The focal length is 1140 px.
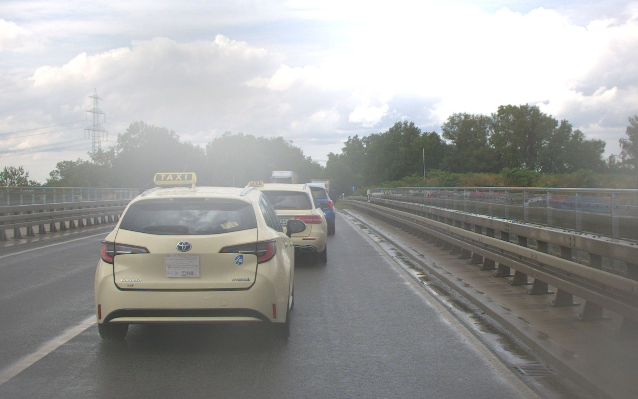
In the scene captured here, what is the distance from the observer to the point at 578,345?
32.7 ft

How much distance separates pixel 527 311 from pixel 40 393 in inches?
239

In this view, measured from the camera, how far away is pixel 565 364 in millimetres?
9126

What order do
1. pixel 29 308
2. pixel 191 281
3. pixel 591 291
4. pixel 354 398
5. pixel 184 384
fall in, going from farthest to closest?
pixel 29 308 > pixel 591 291 > pixel 191 281 > pixel 184 384 > pixel 354 398

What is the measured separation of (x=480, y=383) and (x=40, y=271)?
11.7 metres

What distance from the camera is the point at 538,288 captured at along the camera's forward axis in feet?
48.9

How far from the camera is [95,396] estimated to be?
798cm

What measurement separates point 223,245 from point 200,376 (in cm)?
122

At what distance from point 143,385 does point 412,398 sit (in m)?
2.08

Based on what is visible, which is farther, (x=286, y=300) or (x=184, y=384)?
(x=286, y=300)

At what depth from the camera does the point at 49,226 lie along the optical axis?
103 feet

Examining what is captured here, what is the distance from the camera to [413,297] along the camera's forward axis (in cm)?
1499

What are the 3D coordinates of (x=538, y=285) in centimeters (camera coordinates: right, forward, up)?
(291, 1497, -117)

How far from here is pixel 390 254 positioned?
23337 mm

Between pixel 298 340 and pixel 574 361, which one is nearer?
pixel 574 361

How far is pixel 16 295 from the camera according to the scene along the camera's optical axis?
1502 centimetres

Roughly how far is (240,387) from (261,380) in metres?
0.40

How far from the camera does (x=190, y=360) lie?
376 inches

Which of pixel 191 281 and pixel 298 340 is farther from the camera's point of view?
pixel 298 340

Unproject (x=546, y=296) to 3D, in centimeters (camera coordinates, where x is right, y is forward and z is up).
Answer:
(276, 1374, -121)

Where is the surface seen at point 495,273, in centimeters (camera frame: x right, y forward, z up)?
(275, 1752, -119)

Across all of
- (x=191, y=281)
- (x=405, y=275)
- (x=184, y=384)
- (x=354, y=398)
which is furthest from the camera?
(x=405, y=275)

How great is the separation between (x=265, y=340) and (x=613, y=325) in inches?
136
